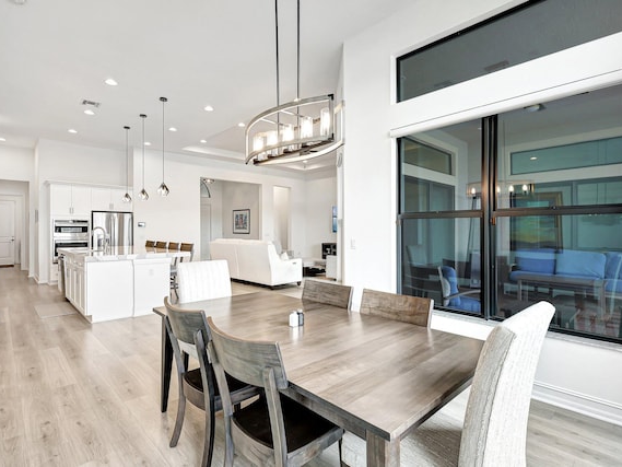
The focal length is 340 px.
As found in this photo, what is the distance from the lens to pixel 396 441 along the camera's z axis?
98cm

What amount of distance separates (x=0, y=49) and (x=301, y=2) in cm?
336

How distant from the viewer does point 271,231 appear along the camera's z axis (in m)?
10.3

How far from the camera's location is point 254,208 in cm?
1095

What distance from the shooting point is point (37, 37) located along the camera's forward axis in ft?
11.3

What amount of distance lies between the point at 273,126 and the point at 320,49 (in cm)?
328

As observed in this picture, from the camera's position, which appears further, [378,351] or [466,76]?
[466,76]

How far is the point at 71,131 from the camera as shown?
6.62 metres

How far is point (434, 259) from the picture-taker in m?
3.28

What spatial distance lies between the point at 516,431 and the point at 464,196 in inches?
88.7

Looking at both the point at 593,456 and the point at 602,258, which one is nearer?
the point at 593,456

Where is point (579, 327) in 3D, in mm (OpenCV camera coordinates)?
(1926, 675, 2481)

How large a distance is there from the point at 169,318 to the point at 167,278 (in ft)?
12.1

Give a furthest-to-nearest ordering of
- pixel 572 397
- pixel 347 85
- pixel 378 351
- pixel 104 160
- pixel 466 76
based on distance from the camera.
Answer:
pixel 104 160
pixel 347 85
pixel 466 76
pixel 572 397
pixel 378 351

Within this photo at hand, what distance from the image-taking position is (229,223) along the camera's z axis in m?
12.0

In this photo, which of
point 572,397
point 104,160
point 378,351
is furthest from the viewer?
point 104,160

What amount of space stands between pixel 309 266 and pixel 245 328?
761cm

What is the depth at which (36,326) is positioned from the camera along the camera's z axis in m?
4.23

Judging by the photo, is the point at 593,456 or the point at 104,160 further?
the point at 104,160

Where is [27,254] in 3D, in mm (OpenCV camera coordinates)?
(-7963, 585, 9326)

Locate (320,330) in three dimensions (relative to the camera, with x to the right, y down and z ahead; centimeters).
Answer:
(5, 52, 183)

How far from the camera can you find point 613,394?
2.24m

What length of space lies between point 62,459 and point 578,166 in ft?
12.4
